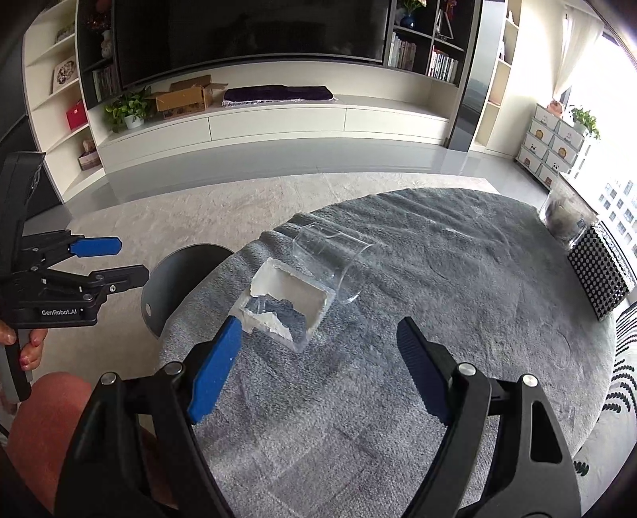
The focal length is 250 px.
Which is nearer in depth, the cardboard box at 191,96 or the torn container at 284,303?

The torn container

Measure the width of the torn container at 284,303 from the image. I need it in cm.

7 cm

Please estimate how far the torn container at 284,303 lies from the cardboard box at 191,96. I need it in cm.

152 cm

